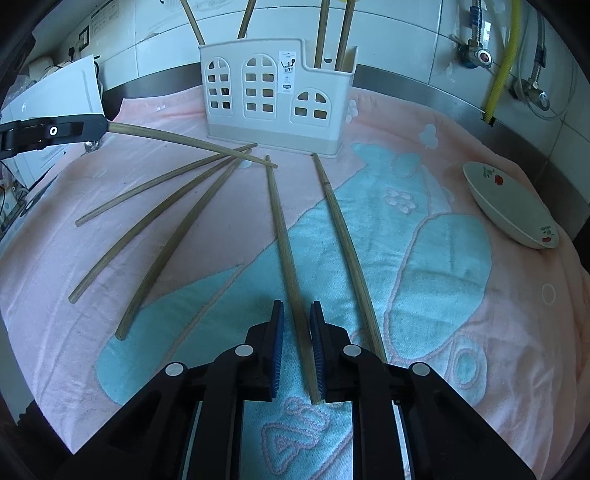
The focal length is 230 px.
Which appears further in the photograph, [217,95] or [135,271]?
[217,95]

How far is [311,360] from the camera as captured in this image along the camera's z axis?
0.109 meters

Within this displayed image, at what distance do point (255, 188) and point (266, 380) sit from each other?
0.563ft

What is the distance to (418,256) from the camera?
0.525 ft

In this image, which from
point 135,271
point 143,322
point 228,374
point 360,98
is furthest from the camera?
point 360,98

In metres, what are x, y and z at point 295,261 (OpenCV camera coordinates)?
(0.001, 0.007, 0.151)

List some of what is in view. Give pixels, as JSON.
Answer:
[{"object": "bowl", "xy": [513, 211]}]

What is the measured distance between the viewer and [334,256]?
0.155 m

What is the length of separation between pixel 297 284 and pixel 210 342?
0.062 meters

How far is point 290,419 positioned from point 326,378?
0.153 feet

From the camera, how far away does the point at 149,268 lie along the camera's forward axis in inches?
5.49

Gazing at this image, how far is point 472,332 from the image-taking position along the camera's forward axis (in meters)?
0.116

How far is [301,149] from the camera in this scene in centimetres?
25.1

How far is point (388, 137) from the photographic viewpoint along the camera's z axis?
30.8 centimetres

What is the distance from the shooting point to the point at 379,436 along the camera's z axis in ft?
0.131

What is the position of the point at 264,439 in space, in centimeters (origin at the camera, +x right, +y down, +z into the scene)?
(-1.4, 9.2, 8.1)

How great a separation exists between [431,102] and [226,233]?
36.4 centimetres

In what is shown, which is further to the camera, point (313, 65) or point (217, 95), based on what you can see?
point (217, 95)
